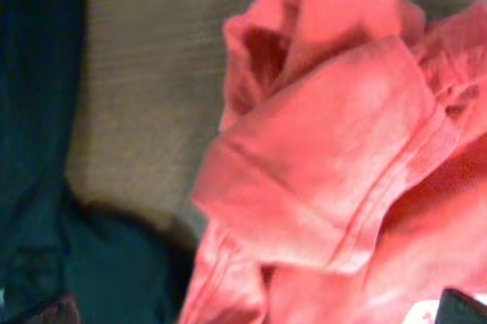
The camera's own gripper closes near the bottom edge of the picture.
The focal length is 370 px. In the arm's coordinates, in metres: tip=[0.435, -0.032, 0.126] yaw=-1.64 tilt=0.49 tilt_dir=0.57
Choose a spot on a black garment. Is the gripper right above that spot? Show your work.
Black garment: at (0, 234)
Where the gripper would land: (303, 249)
Offset right in the picture ~ -0.248 m
Offset up in the picture ~ -0.026 m (measured parallel to the ground, though from here the point appears above the landing spot)
Picture right, in the arm's axes = (cos(yaw), sin(yaw)) = (cos(-1.64), sin(-1.64)) = (-0.069, -0.998)
Picture up, in the arm's axes = (-sin(yaw), cos(yaw)) = (0.998, -0.069)
Move = offset right * picture right + offset up * picture up = -0.248 * (-0.069, -0.998) + (-0.026) * (0.998, -0.069) = (-0.009, 0.249) m
Target = tip + move = (0.435, -0.032) + (-0.009, 0.249) = (0.426, 0.217) m
Distance to move = sqrt((-0.009)**2 + 0.249**2) = 0.249 m
Lined up (within 0.02 m)? 0.249 >= 0.02, so no
